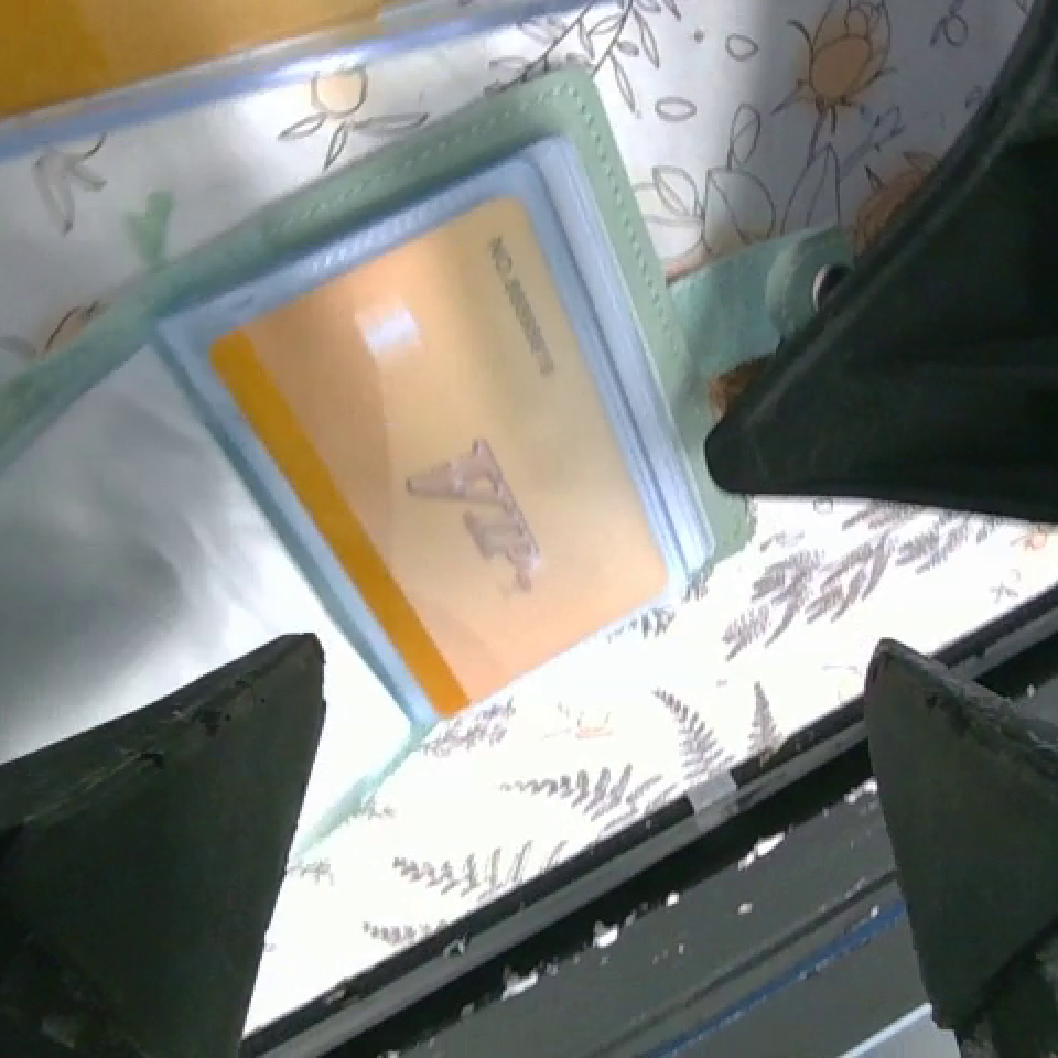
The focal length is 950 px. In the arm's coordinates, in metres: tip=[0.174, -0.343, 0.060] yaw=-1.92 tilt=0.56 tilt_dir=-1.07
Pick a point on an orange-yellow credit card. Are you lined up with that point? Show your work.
Orange-yellow credit card: at (411, 384)
Where the gripper would land: (504, 546)
Offset right in the image ~ -0.014 m
Offset up in the image ~ 0.032 m
Image right, in the arm's axes = (cos(yaw), sin(yaw)) = (cos(-1.92), sin(-1.92)) = (-0.342, -0.940)
Image up, in the arm's axes = (-sin(yaw), cos(yaw)) = (0.940, -0.342)
Move = offset right * image right + offset up * image up = -0.014 * (-0.342, -0.940) + 0.032 * (0.940, -0.342) = (0.035, 0.002) m
Target = tip + move = (0.174, -0.343) + (0.035, 0.002) = (0.209, -0.341) m
Length of the move = sqrt(0.035**2 + 0.002**2) = 0.035 m
Lined up (within 0.02 m)? 0.035 >= 0.02, so no
